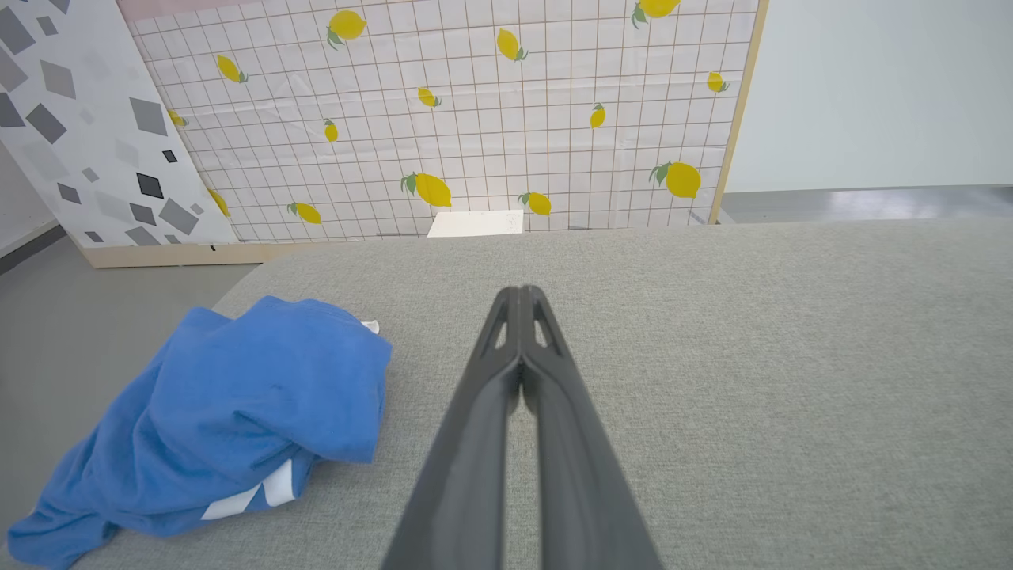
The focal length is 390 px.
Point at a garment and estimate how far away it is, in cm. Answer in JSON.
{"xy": [251, 402], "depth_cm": 17.5}
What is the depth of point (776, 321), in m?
0.285
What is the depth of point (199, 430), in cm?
17.1
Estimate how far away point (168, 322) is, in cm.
91.1
